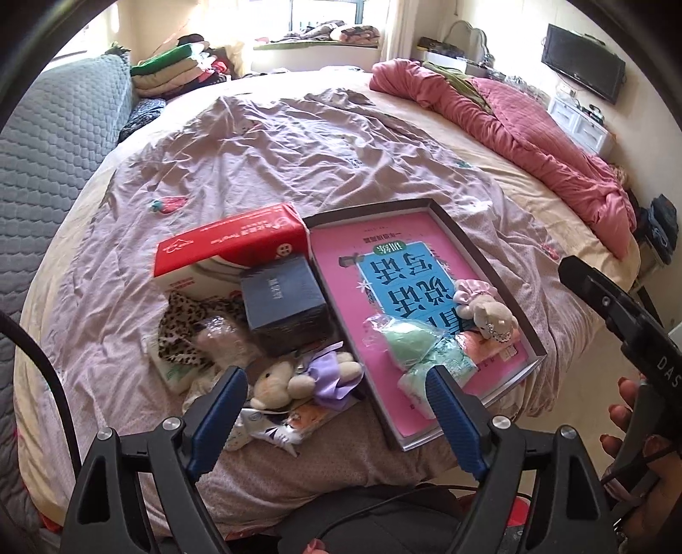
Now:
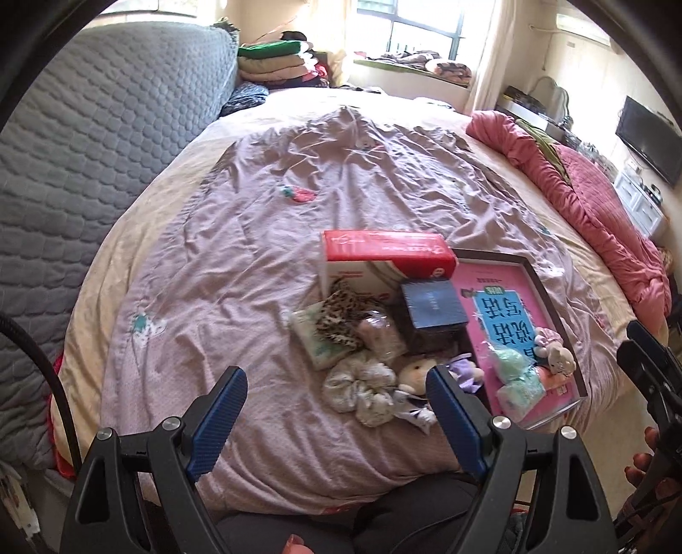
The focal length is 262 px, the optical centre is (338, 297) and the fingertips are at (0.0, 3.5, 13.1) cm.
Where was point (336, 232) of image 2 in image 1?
[170, 240]
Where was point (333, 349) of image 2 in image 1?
[180, 370]
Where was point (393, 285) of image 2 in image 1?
[237, 280]
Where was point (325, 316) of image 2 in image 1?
[159, 338]
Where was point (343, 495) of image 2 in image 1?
[236, 521]
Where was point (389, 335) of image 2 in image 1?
[231, 342]
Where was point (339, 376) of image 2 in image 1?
[191, 399]
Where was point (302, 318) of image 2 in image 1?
[153, 342]
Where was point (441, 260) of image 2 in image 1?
[282, 234]
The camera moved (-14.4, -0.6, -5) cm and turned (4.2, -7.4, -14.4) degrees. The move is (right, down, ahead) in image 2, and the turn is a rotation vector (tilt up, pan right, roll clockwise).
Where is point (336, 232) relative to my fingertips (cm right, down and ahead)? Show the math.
Same point in image 1: (170, 240)
Lens distortion: too large to triangulate
Estimated depth: about 34.3 cm
Right of the camera: about -0.2 cm
Down from the camera: about -8.8 cm
Offset = (right, down, depth) - fingertips = (-0.2, -8.8, 34.3) - (0.0, 3.5, 13.1) = (-0.2, -12.3, 21.2) cm
Between the fingers? no
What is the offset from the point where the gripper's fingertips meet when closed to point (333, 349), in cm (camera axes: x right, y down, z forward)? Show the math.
Same point in image 1: (180, 370)
Lens distortion: too large to triangulate
Estimated depth: about 29.8 cm
Right of the camera = (x - centre x) * depth / focal length = (333 - 338) * 29.8 / 262 = -0.6 cm
Down from the camera = (y - centre y) * depth / focal length = (349 - 297) * 29.8 / 262 = 5.9 cm
Offset = (right, down, depth) - fingertips = (-0.6, 5.9, 29.8) - (0.0, 3.5, 13.1) = (-0.6, 2.4, 16.7) cm
Between the fingers? no
